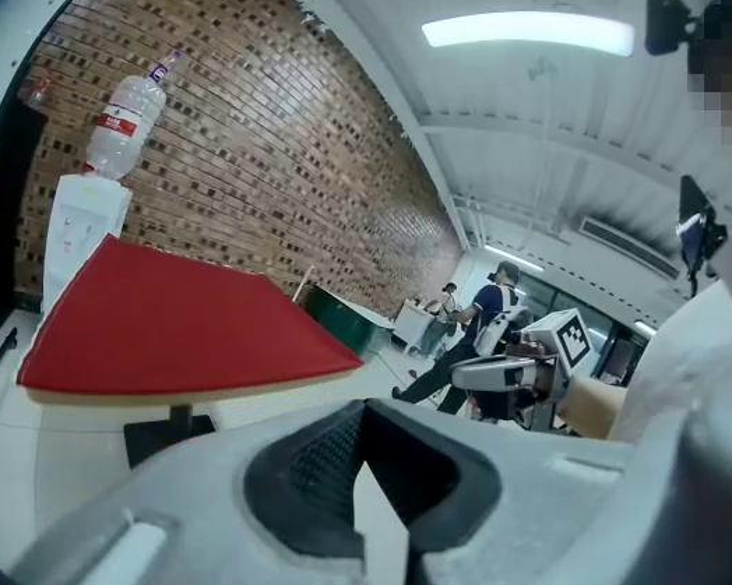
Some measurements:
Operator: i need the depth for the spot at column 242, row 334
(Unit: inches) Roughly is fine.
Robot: 16 in.
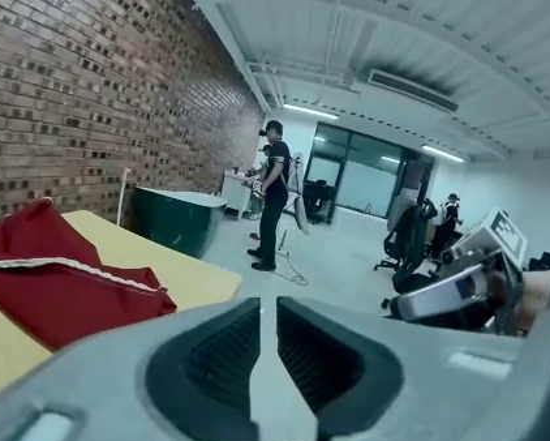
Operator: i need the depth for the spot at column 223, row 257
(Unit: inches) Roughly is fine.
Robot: 83 in.
